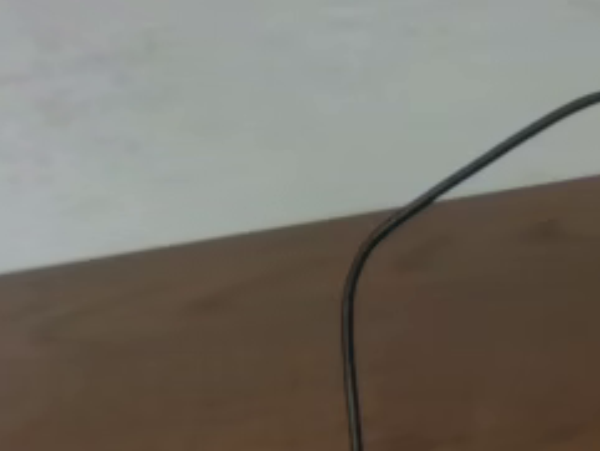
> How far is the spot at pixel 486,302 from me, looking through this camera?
45.8 cm
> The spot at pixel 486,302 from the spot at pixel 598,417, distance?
12.4 cm
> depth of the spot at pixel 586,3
55.3 cm
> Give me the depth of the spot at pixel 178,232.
64.4 cm
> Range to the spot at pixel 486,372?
39.8 cm
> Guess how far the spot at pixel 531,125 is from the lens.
57.5 cm
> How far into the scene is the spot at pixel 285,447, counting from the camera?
38.6 cm
